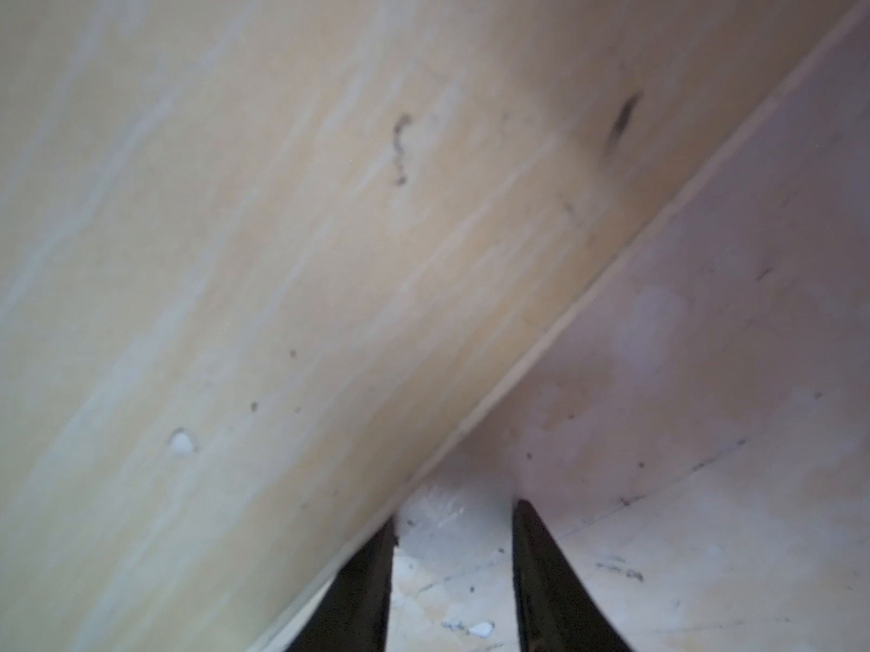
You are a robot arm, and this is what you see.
(1) Which side of the fingers is the pale wooden board @ (184,256) on, and how far over?
A) left 0.046 metres
B) right 0.046 metres
Solution: A
